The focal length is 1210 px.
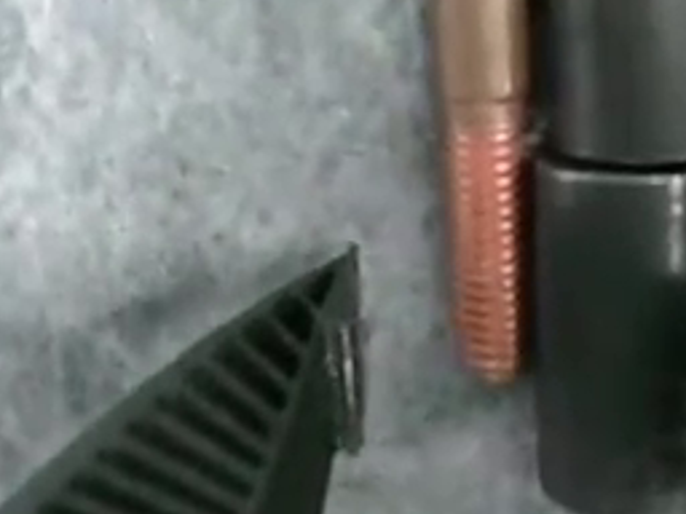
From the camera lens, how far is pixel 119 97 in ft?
0.417

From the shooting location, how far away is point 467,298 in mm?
120

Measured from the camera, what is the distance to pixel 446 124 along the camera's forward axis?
115 mm

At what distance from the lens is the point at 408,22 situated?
0.117 metres

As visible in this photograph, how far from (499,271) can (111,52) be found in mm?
46

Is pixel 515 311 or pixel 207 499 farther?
pixel 515 311

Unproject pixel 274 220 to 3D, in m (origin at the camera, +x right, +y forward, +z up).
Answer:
(-0.007, 0.127, 0.004)

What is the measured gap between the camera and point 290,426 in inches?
4.19

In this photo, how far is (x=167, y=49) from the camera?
0.407ft

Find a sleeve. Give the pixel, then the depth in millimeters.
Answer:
(628, 370), 108 millimeters

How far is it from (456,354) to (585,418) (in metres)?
0.018

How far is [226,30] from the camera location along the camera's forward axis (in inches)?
4.80

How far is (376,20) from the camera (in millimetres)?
118

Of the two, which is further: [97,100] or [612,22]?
[97,100]

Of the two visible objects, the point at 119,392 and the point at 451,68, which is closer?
the point at 451,68

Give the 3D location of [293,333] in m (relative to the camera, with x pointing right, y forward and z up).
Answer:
(-0.005, 0.121, -0.007)
